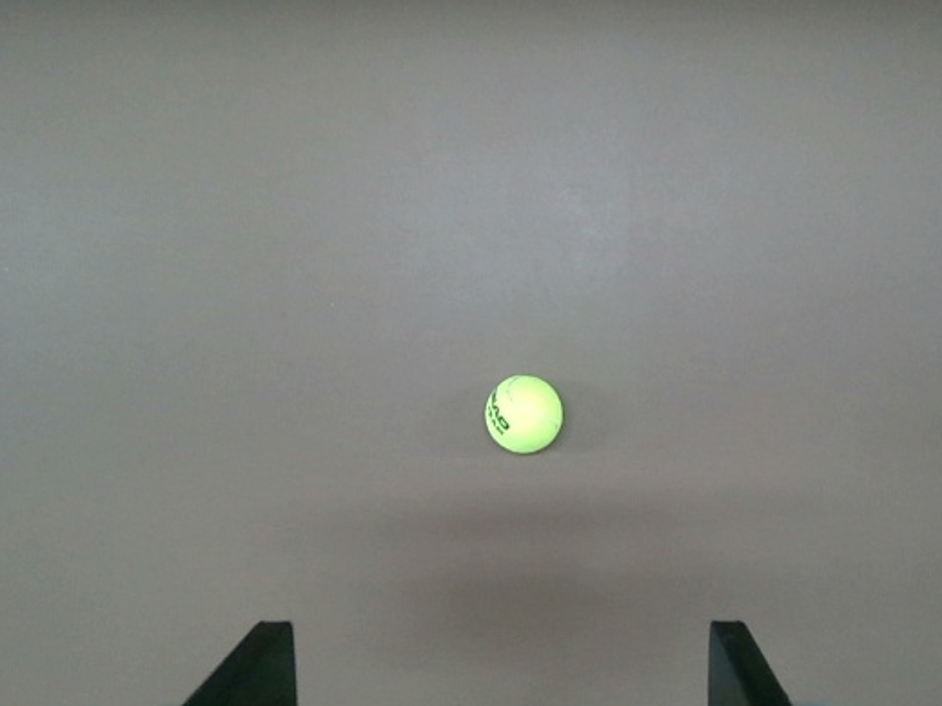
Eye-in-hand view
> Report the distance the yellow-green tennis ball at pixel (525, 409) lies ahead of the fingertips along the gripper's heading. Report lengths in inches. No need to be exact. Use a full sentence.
Along the gripper's pointing direction, the yellow-green tennis ball at pixel (525, 409) lies ahead of the fingertips by 17 in.
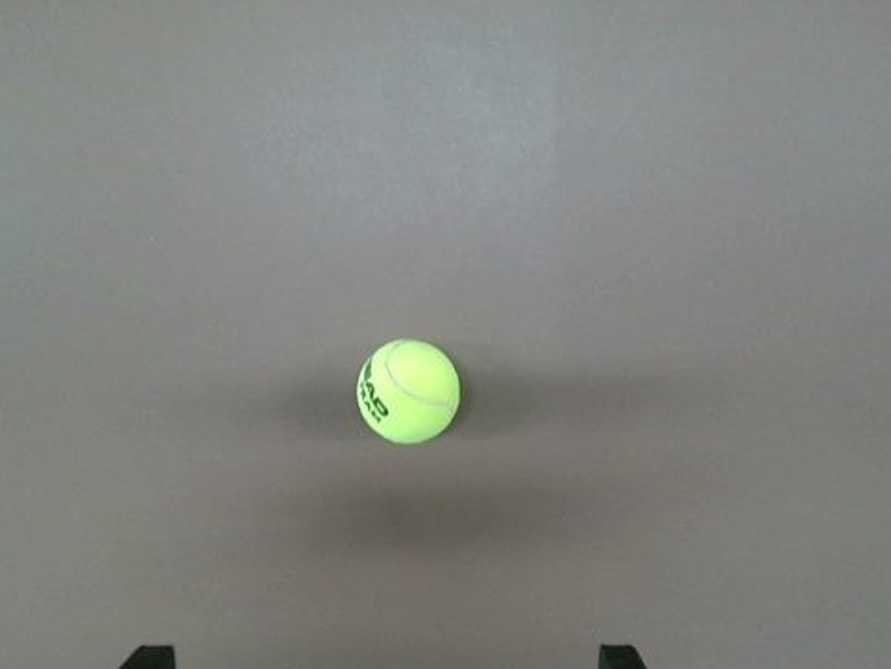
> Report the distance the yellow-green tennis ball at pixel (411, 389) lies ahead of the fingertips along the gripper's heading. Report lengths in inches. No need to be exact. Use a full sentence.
Along the gripper's pointing direction, the yellow-green tennis ball at pixel (411, 389) lies ahead of the fingertips by 11 in.
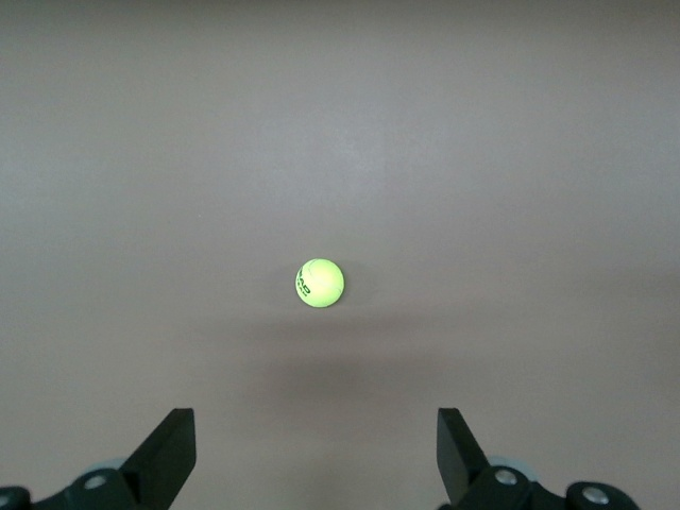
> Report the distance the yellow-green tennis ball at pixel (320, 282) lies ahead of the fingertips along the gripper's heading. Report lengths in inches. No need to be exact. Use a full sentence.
Along the gripper's pointing direction, the yellow-green tennis ball at pixel (320, 282) lies ahead of the fingertips by 15 in.
